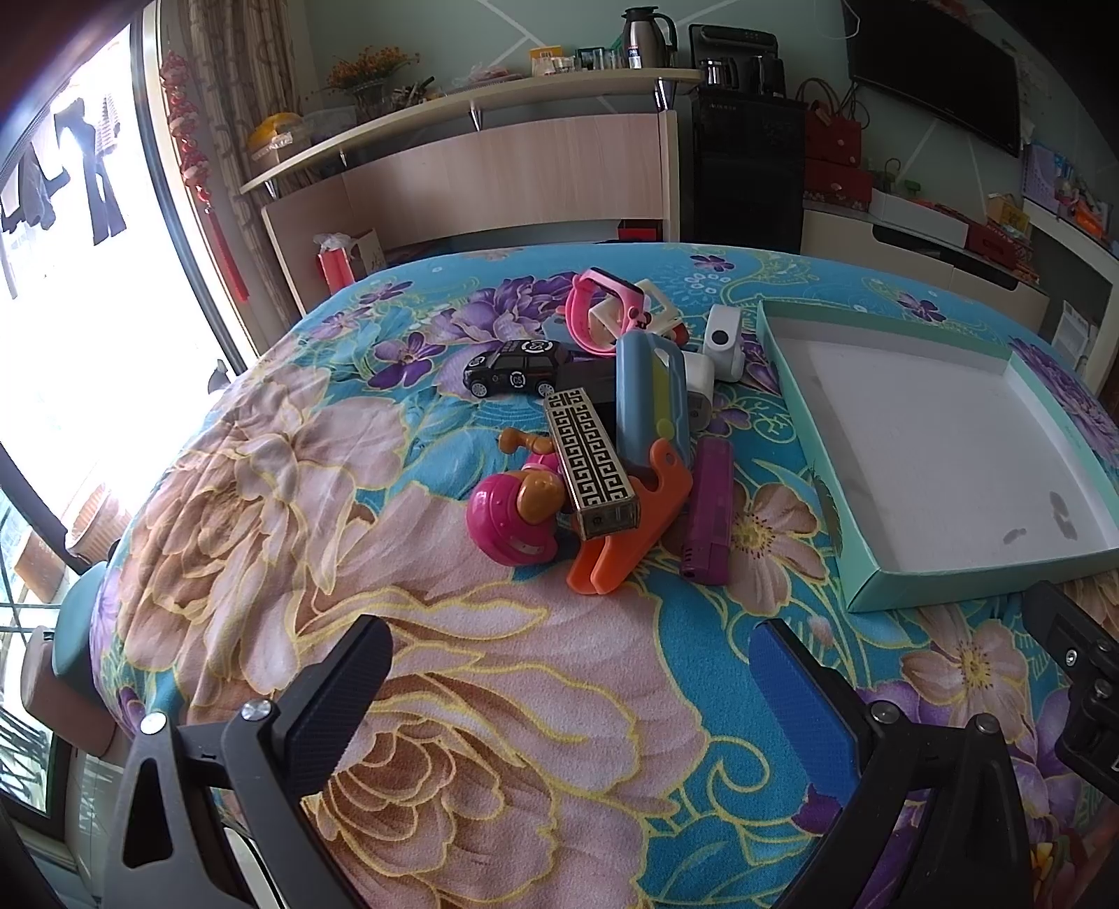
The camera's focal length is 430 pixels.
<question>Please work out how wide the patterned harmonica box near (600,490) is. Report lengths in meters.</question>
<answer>Something like 0.020 meters.</answer>
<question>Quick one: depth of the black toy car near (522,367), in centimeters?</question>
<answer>25.4 centimeters, roughly.</answer>
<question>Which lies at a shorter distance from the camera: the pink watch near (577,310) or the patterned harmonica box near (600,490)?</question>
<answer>The closer one is the patterned harmonica box.</answer>
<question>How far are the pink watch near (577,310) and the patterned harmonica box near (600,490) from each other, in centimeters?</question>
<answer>roughly 16.7 centimeters</answer>
